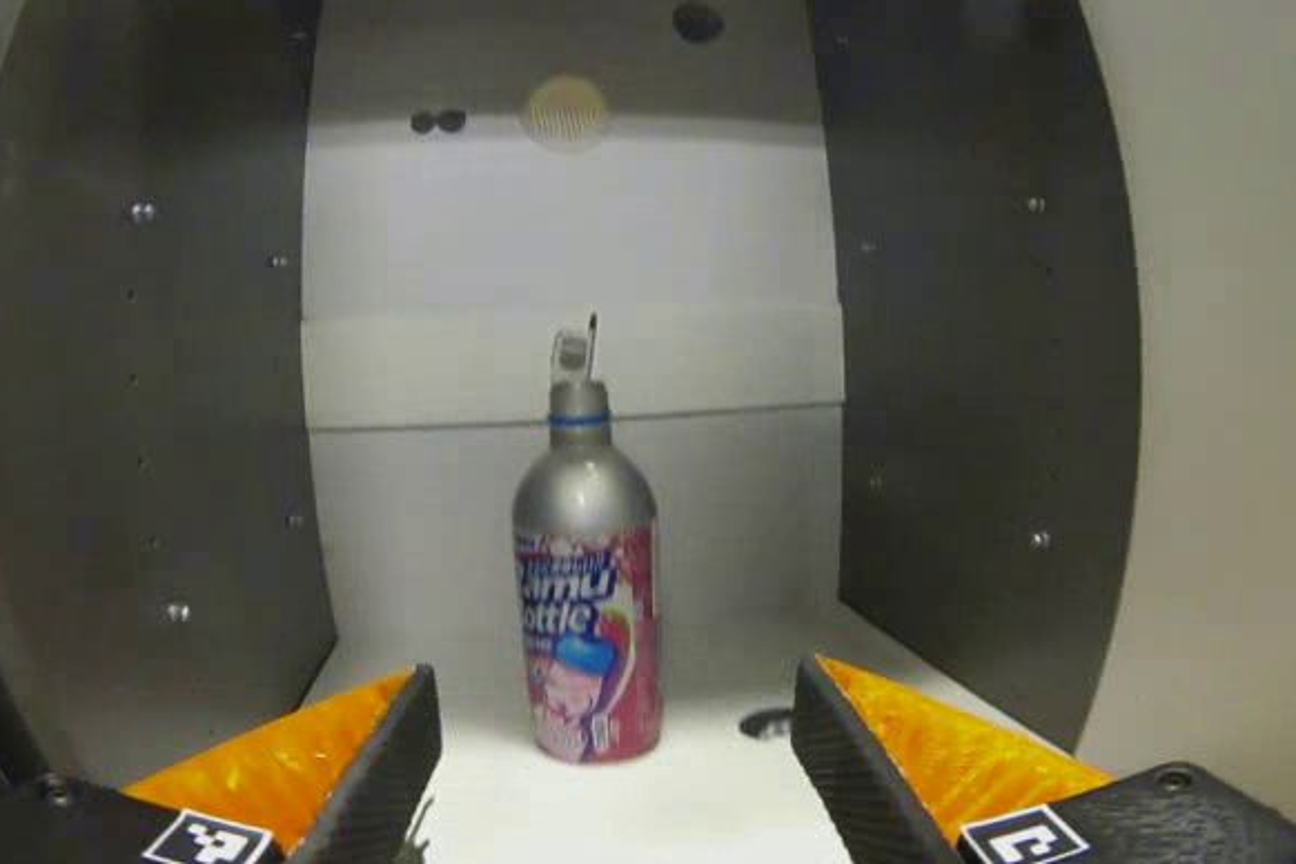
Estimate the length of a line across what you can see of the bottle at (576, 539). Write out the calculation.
True size ~ 5.4 cm
Endpoints: (516, 542), (654, 537)
Size in the image = sqrt((654 - 516)**2 + (542 - 537)**2) = 138 px
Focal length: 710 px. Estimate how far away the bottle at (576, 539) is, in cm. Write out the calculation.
Distance = focal length * true size / size in the image = 710 * 5.4 / 138 = 27.8 cm
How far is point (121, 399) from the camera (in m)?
0.193
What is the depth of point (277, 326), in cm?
35.7
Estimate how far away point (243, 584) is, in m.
0.275
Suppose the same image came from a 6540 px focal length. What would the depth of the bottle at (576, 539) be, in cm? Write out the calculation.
Distance = focal length * true size / size in the image = 6540 * 5.4 / 138 = 255.9 cm
